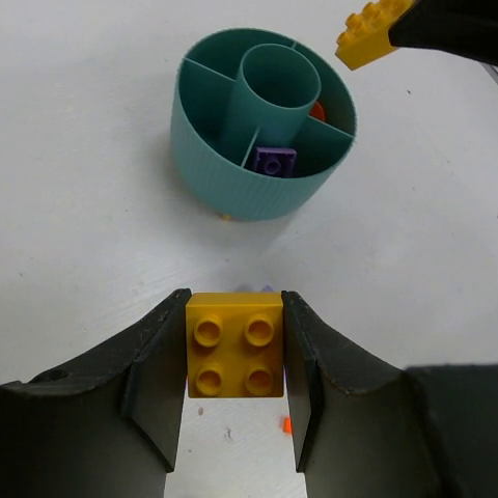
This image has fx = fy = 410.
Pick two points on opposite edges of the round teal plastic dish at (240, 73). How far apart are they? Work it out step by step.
Real span ~ 16.1 cm
Edges: (197, 195), (308, 49)
Span in pixels = sqrt((308 - 197)**2 + (195 - 49)**2) = 183 px
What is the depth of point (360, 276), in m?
0.39
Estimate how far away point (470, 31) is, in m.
0.21
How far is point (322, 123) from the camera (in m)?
0.33
